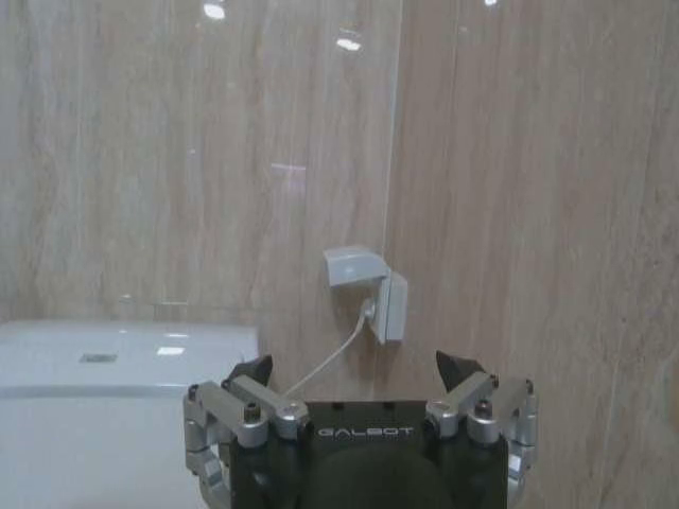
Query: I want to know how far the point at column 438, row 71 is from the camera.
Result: Approx. 551 mm.
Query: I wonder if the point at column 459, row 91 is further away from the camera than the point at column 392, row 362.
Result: No.
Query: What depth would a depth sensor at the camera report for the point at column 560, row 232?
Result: Approx. 300 mm.
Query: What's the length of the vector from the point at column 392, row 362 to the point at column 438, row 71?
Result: Approx. 398 mm.
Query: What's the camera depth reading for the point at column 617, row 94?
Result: Approx. 259 mm.
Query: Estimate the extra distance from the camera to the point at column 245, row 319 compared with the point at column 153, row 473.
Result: Approx. 369 mm.
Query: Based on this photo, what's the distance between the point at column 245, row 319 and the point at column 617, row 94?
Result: Approx. 627 mm.
